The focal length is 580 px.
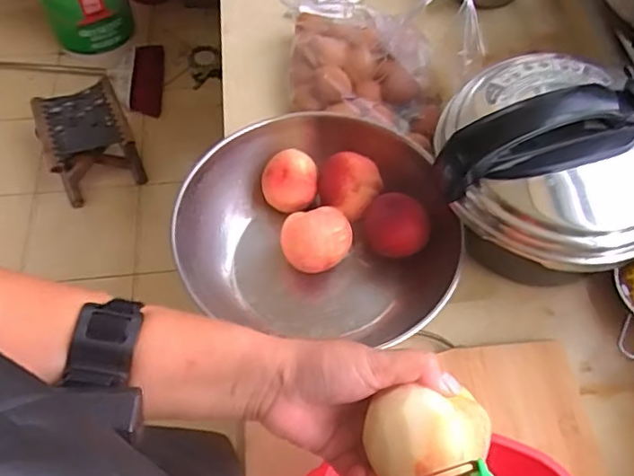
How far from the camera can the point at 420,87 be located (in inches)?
28.51

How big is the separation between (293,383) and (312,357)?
20mm

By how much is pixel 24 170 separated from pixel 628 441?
5.520ft

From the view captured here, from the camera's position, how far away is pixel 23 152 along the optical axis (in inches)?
68.33

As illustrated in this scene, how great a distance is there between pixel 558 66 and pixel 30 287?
0.533 m

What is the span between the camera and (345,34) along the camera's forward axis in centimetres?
73.6

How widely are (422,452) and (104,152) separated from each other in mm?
1504

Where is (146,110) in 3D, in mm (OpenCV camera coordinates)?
(-549, -410, 1871)

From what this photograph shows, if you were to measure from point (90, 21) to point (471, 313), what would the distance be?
1.646 m

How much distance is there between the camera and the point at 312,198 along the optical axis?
69.2 cm

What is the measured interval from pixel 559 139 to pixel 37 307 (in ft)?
1.496

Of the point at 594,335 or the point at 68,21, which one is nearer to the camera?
the point at 594,335

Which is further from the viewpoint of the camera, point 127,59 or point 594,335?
point 127,59

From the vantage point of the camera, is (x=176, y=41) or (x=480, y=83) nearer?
(x=480, y=83)

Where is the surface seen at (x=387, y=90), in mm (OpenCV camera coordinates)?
(91, -191, 751)

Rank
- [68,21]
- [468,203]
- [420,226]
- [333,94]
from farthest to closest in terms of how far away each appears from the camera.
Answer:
[68,21]
[333,94]
[420,226]
[468,203]

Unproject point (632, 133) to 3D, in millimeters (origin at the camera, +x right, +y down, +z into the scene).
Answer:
(300, -99, 551)

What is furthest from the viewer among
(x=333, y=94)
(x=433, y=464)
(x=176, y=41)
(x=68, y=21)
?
(x=176, y=41)

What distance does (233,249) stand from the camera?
27.48 inches

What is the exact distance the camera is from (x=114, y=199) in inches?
66.68

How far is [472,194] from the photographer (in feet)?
1.837

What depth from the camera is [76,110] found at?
5.262 ft

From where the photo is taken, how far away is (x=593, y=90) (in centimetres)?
53.7
